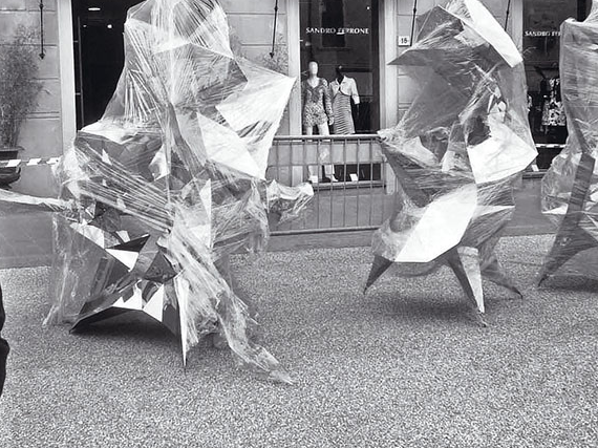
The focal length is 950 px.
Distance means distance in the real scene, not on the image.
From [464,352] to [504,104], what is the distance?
188cm

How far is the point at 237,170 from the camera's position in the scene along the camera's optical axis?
533 centimetres

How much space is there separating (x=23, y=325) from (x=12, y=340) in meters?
0.40

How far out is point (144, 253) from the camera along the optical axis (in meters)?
5.69

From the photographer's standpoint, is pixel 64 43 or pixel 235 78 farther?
pixel 64 43

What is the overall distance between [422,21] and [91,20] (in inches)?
323

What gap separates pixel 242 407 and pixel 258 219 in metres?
1.31

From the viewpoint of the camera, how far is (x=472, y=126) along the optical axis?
6523 millimetres

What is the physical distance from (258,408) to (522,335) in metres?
2.14

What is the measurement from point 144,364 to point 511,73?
315 cm

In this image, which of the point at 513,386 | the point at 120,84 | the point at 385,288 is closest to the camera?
the point at 513,386

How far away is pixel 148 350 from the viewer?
5.57m

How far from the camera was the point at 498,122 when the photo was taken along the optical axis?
21.3ft

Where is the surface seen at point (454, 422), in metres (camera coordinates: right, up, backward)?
(0.68, -0.87, -4.30)

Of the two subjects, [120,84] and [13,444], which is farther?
[120,84]

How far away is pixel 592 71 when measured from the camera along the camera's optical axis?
7.06 metres

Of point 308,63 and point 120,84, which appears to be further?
point 308,63

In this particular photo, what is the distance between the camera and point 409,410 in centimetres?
446

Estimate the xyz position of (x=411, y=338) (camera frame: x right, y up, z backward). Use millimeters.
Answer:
(675, -688, -5844)

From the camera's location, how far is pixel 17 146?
1282 centimetres

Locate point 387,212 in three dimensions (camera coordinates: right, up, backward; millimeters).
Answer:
(1029, 141, -11234)

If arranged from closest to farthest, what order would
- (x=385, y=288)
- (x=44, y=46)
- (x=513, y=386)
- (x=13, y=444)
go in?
(x=13, y=444) < (x=513, y=386) < (x=385, y=288) < (x=44, y=46)

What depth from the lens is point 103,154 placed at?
5.69 metres
